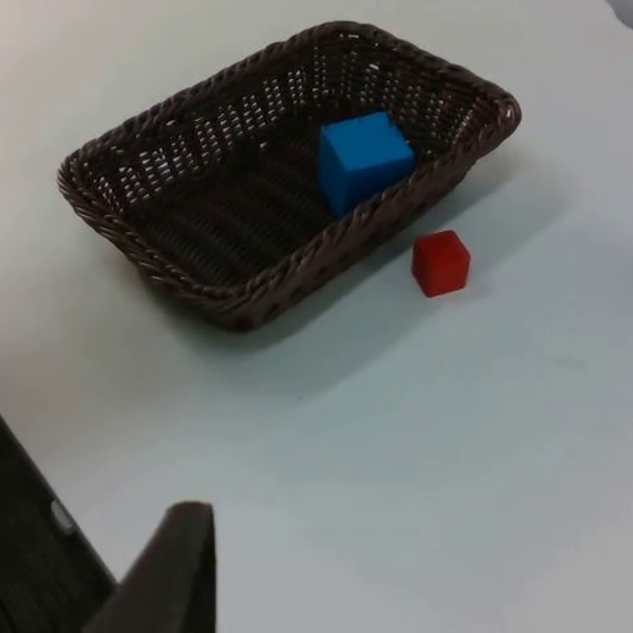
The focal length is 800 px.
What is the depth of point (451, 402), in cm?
47.8
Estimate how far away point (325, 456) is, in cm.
45.8
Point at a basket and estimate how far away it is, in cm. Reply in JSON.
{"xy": [201, 187], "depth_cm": 60.9}
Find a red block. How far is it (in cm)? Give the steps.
Pixel: (441, 256)
Edge pixels: (433, 233), (448, 291)
Size in the image = √((448 − 433)² + (291 − 233)²) = 60 px
Actual size ≈ 3.9 cm
Depth = focal length × actual size ÷ size in the image = 800 × 3.9 ÷ 60 = 52.0 cm
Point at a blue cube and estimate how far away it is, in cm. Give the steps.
Pixel: (364, 152)
Edge pixels: (319, 180), (399, 130)
Size in the image = √((399 − 319)² + (180 − 130)²) = 94 px
Actual size ≈ 6.5 cm
Depth = focal length × actual size ÷ size in the image = 800 × 6.5 ÷ 94 = 55.3 cm
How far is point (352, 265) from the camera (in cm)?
55.7
